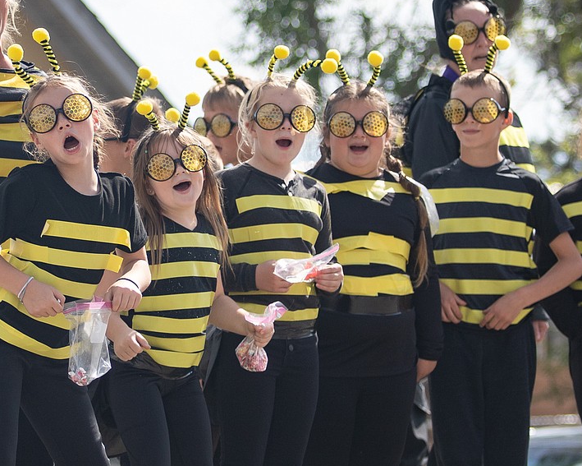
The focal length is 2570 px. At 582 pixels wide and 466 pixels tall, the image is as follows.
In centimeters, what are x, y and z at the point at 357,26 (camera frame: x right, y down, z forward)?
(70, -215, 2686)

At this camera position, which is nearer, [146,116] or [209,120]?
[146,116]

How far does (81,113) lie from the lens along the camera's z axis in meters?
8.62

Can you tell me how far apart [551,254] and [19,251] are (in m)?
2.96

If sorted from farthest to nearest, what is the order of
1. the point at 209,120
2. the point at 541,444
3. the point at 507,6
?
1. the point at 507,6
2. the point at 541,444
3. the point at 209,120

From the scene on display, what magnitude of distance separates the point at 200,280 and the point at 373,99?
1.30 metres

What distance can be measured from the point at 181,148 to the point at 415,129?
247 centimetres

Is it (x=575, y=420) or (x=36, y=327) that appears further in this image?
(x=575, y=420)

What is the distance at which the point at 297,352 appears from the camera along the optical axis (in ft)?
31.9

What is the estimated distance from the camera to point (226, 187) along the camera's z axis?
994cm

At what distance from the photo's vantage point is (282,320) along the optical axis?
9.76 metres

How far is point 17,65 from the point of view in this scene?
30.8 feet

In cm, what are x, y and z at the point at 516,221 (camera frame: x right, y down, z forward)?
(92, -5, 1048)

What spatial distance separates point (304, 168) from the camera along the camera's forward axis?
451 inches

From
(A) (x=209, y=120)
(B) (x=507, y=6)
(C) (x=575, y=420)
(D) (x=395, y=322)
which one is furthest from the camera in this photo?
(C) (x=575, y=420)

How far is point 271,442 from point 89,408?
1.41 m

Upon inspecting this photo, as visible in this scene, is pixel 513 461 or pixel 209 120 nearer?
pixel 513 461

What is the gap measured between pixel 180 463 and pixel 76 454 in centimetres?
88

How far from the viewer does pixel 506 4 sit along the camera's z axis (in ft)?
86.6

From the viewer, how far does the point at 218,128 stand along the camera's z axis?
1197 cm

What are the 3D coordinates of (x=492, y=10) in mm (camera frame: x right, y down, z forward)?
(942, -1037, 11979)

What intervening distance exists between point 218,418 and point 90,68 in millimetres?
18917

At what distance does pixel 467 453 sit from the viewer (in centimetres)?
1022
